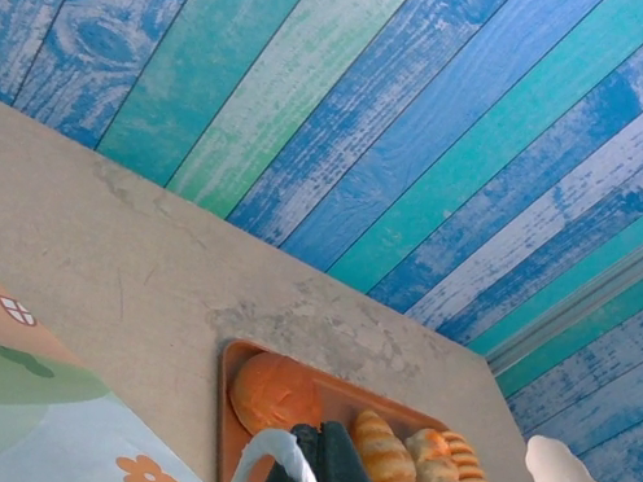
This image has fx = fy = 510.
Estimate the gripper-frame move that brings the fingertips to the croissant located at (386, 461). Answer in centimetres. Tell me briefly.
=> It's 7.1cm right, 32.2cm down and 29.3cm forward.
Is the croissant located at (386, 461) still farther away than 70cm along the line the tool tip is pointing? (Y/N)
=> N
